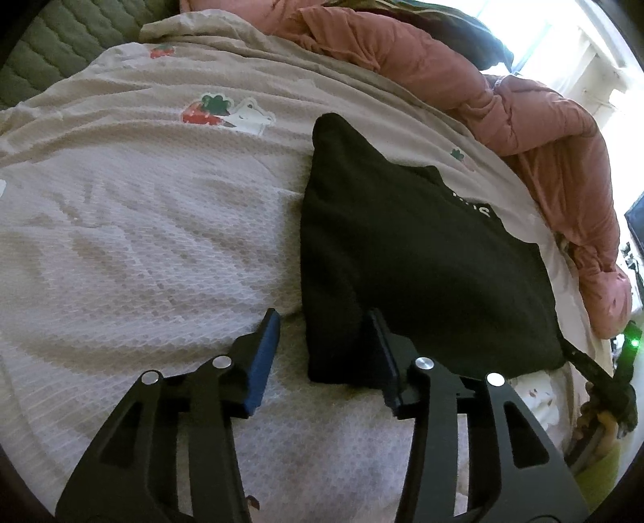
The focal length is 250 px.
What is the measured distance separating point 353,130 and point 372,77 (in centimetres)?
30.2

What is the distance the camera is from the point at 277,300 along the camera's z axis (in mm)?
125

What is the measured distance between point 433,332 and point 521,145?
1.975 ft

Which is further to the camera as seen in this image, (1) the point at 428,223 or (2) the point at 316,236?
(1) the point at 428,223

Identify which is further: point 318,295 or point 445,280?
point 445,280

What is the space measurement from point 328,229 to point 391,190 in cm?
7.5

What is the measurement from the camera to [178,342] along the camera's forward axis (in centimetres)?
8.6

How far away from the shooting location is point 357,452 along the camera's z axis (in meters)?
0.090

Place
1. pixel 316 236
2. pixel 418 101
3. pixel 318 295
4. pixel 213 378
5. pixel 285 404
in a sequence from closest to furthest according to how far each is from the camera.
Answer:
pixel 213 378 < pixel 285 404 < pixel 318 295 < pixel 316 236 < pixel 418 101

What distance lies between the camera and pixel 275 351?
0.103m

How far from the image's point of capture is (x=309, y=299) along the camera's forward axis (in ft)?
0.396

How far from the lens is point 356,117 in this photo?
289mm

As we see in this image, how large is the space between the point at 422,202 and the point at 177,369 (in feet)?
0.693

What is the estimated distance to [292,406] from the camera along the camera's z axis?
0.094 m

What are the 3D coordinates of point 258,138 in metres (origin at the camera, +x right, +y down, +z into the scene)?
(-0.055, -0.103, 0.195)

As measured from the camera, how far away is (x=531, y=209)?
47.5cm

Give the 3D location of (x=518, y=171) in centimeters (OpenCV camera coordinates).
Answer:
(56.9, -24.6, 51.8)
